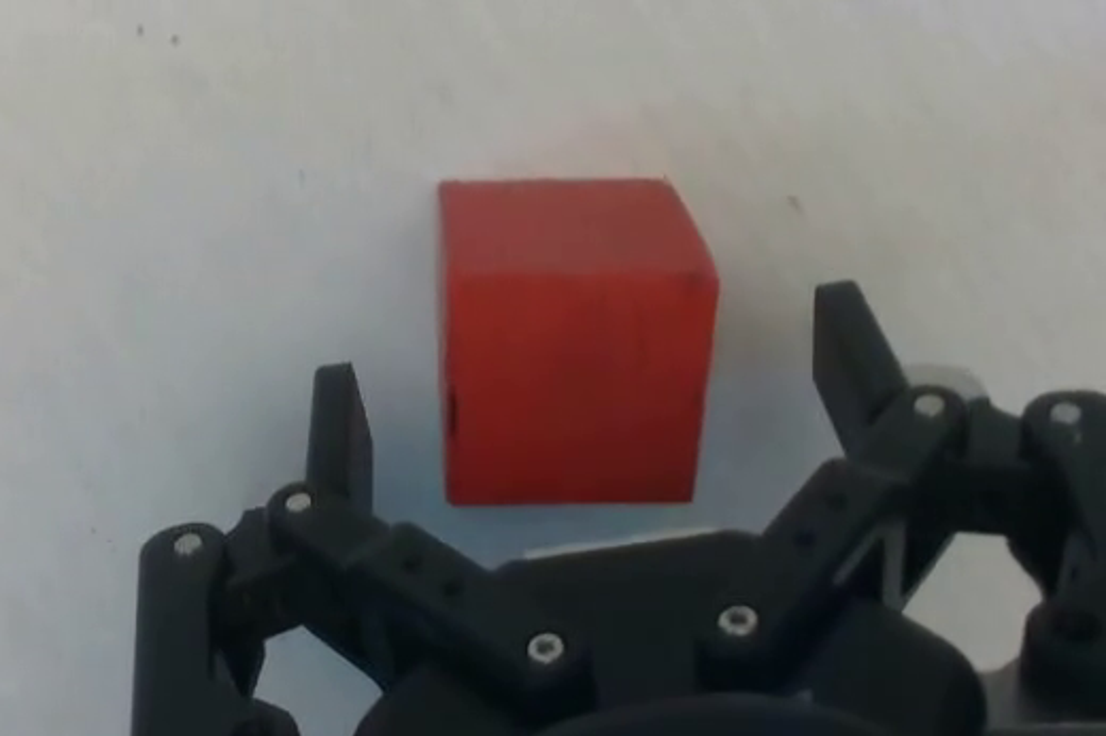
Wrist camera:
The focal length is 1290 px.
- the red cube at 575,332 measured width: 0.050 metres
